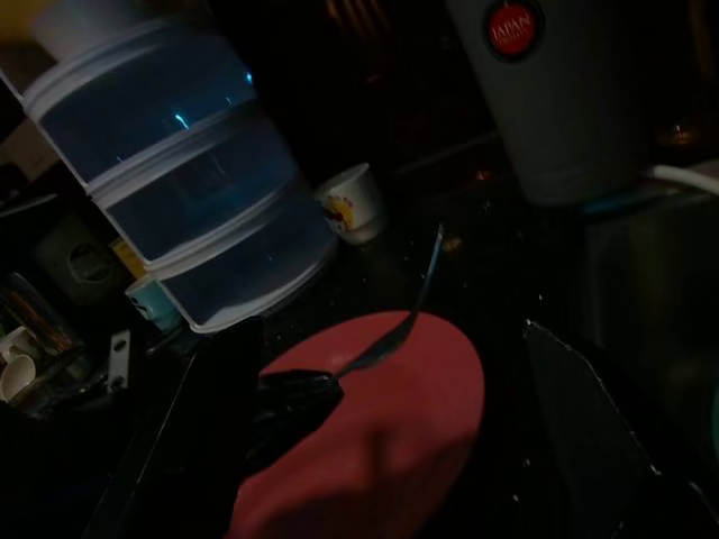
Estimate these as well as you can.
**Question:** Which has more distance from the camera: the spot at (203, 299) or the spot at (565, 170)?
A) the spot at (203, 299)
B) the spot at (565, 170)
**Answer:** A

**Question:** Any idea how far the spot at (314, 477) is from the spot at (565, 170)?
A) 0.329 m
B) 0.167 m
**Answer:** A

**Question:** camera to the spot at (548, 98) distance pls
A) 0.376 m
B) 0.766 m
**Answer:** A

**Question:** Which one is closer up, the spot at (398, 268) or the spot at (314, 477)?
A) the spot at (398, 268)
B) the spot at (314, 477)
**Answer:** B

